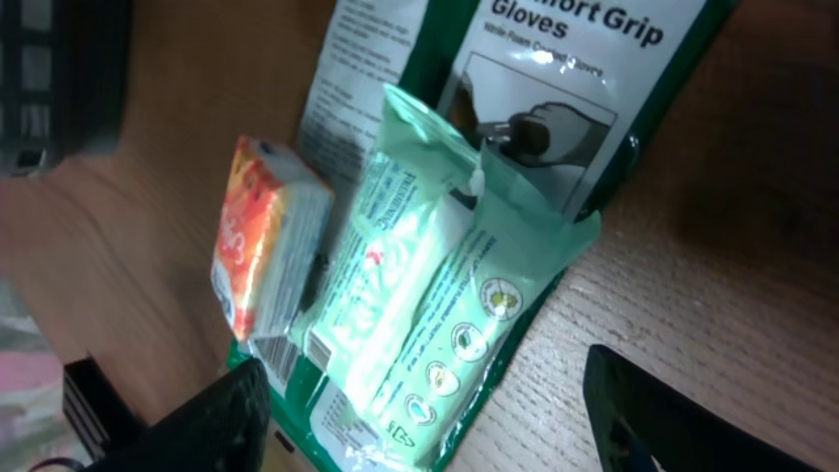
Where does the pale teal wipes packet at pixel <519, 244> sit, left or right, with respect to the gripper?
Right.

Where does the package at pixel <278, 198> sit, left or right, with respect to the gripper?
Left.

Where does the green glove pack at pixel <552, 78> sit, left or right, with respect to the gripper?
Right.

Project the fingertip-to-pale green wipes packet at pixel <409, 224> vector onto the approach axis: how long is it?
4.7 cm.

